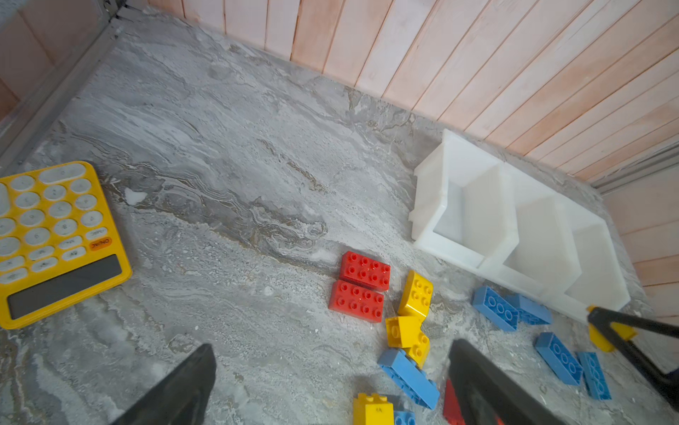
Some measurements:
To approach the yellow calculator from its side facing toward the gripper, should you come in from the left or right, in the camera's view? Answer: right
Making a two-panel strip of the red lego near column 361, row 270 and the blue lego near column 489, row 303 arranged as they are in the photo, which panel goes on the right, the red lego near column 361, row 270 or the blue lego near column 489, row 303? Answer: the blue lego
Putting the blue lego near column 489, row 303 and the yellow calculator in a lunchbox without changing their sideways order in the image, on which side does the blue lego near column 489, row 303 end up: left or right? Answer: right
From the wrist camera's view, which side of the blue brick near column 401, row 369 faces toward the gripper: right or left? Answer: left
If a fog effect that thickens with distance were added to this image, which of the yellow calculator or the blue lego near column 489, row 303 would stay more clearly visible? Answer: the yellow calculator
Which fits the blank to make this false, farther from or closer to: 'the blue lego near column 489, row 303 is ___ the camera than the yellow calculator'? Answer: closer to
